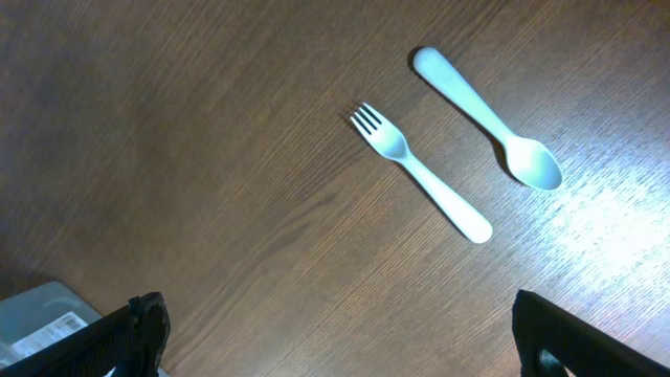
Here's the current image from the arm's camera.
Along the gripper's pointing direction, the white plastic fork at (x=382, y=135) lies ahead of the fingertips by 0.212 metres.
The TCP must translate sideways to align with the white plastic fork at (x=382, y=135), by 0.042 metres to the right.
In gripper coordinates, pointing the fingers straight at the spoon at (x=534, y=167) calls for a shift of 0.169 metres to the right and 0.031 metres down.
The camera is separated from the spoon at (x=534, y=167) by 0.284 metres.
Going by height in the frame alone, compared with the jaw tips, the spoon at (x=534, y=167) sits higher.
